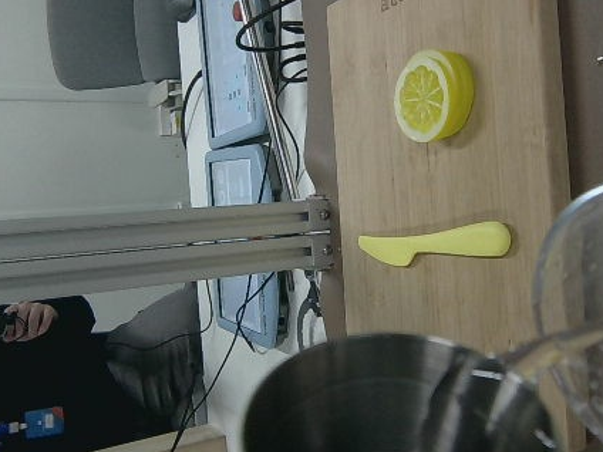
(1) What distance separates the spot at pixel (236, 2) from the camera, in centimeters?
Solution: 92.5 cm, roughly.
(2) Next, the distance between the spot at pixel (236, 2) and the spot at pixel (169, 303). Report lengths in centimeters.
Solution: 69.8 cm
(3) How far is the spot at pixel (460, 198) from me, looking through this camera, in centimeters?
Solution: I'd say 44.7 cm.
